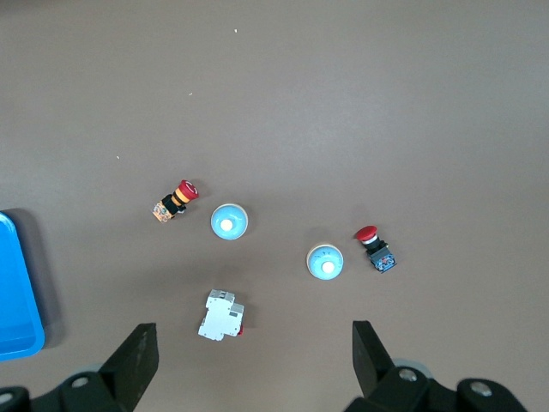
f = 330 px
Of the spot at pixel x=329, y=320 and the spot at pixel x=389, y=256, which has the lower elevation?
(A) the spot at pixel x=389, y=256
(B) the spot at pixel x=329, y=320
B

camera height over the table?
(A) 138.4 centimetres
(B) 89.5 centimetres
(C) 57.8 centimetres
C

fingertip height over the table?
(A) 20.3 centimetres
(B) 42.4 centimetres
B

